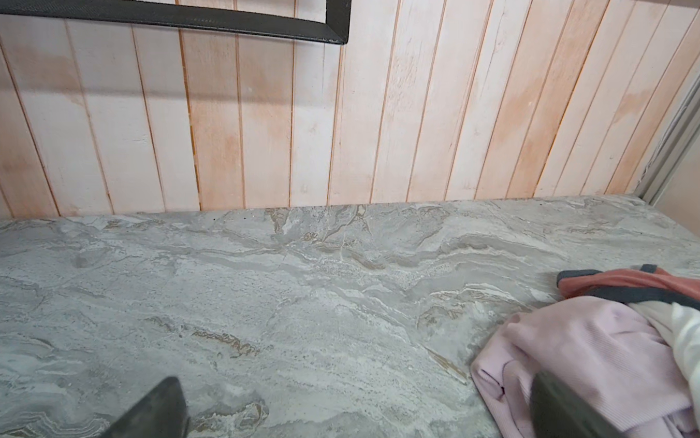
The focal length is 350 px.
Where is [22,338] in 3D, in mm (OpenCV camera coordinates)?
(-312, 105, 346)

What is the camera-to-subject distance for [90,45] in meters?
0.410

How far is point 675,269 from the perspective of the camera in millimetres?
547

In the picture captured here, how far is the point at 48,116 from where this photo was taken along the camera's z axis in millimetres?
439

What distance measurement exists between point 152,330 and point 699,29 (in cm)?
94.2

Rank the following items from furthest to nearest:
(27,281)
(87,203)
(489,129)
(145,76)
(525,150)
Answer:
(525,150)
(489,129)
(87,203)
(145,76)
(27,281)

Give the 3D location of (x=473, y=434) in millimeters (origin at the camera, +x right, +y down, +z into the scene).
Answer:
(111, 179, 324)

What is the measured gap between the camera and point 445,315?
0.422 m

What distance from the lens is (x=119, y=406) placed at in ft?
1.017

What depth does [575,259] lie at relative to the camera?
53.3 centimetres

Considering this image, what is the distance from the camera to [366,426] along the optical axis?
31.9 cm

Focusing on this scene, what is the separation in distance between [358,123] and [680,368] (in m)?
0.440

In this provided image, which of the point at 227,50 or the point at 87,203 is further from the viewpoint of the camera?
the point at 87,203

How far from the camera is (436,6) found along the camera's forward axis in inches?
18.61

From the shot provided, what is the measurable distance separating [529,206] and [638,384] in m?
0.388

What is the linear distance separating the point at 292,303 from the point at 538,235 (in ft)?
1.365

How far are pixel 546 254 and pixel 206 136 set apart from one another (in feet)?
1.754

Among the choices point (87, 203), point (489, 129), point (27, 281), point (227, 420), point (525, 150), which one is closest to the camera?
point (227, 420)

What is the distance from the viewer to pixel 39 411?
0.301 m

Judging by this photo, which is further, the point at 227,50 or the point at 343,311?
the point at 227,50

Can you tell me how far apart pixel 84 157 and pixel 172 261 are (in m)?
0.192

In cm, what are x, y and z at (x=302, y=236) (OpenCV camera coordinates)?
(-6.8, 2.2, 50.2)

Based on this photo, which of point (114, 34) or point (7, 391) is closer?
point (7, 391)
